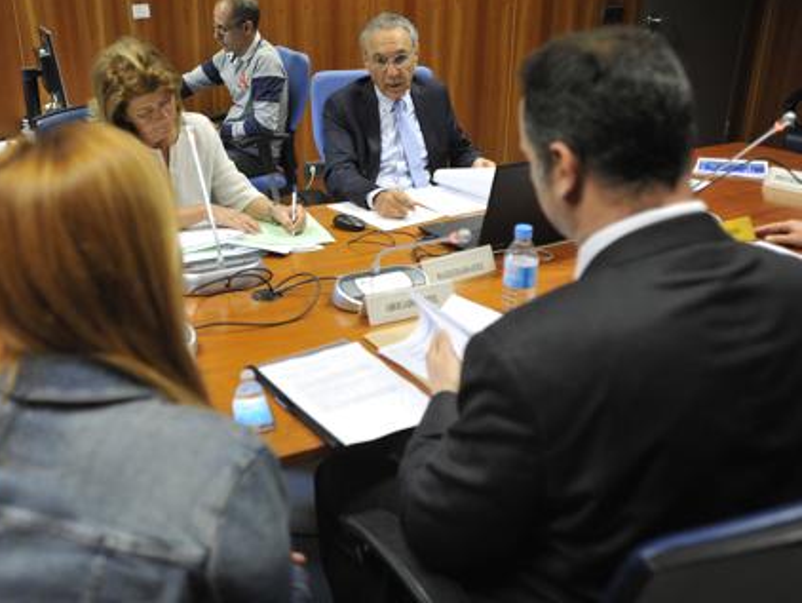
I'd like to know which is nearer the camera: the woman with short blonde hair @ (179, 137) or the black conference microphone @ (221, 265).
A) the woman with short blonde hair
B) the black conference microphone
B)
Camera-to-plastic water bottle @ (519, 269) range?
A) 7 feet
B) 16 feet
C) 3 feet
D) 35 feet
A)
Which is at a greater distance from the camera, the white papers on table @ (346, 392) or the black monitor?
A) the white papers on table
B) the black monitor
B)
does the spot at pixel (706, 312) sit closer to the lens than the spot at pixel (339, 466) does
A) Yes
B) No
A)
